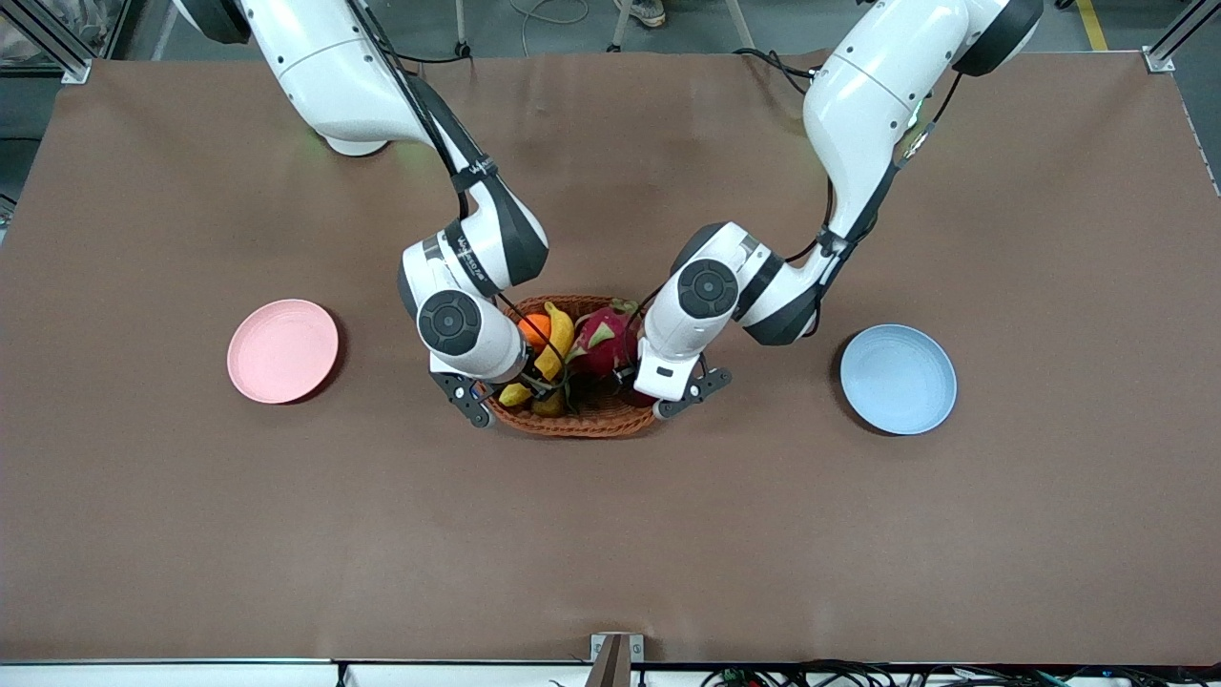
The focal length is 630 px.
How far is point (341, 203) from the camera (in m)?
1.260
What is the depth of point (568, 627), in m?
0.976
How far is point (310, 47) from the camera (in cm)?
62.0
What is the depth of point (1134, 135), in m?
1.288
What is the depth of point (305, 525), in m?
1.037
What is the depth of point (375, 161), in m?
1.294
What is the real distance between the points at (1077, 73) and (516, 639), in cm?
158.9
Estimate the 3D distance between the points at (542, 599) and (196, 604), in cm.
54.9
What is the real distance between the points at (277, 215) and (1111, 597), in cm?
160.0
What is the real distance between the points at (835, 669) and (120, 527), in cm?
115.7
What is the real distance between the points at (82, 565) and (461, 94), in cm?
108.7
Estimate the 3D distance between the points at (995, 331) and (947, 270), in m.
0.139
